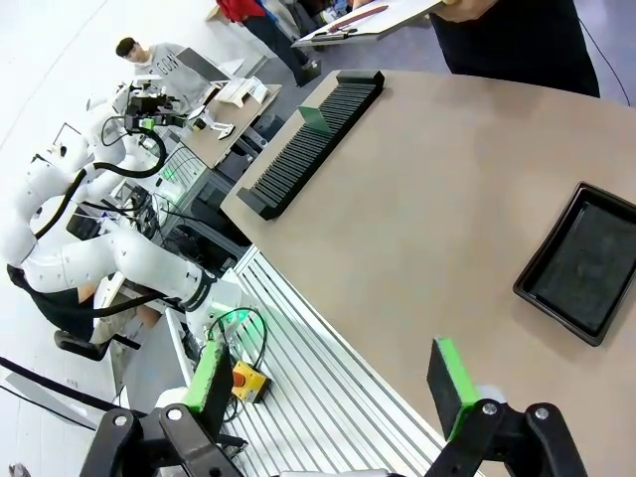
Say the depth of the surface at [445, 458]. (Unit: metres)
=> 0.074 m
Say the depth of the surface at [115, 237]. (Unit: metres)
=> 0.792 m
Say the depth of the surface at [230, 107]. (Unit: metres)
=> 2.135 m
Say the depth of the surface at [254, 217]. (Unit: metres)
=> 0.935 m
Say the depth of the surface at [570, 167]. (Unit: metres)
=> 0.442 m
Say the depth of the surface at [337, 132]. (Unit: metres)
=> 0.851 m
